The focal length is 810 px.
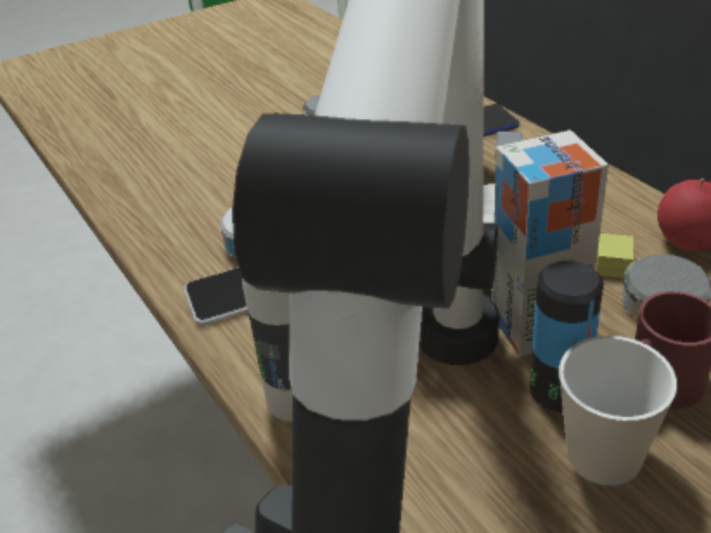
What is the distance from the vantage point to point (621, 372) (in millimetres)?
659

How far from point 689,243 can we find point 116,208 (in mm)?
672

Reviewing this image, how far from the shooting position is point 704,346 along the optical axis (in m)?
0.658

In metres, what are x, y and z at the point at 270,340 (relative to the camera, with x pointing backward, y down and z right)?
(-0.671, 0.059, -0.068)

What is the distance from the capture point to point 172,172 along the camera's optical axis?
1.079 metres

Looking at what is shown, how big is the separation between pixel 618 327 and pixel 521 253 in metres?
0.162

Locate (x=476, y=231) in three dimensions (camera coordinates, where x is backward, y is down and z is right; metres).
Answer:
(-0.683, -0.030, 0.102)

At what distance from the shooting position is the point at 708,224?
823 millimetres

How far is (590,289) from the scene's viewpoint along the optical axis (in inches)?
24.91

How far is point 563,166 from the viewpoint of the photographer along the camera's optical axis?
0.660 meters

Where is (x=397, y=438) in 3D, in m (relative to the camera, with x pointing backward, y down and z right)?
(-0.301, 0.063, 0.015)

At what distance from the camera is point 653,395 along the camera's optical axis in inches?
25.19

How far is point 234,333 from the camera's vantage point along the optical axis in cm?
82.7

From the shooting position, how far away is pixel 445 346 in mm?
750
